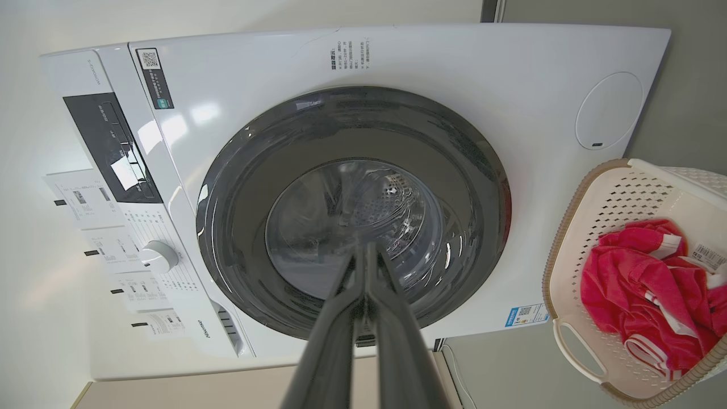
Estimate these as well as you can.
Operator: Camera-wise, the basket or the point at (175, 89), which is closer?
Robot: The point at (175, 89).
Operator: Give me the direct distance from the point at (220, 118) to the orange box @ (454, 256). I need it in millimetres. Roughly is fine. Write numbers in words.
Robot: No orange box visible.
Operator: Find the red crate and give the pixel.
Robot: No red crate visible.
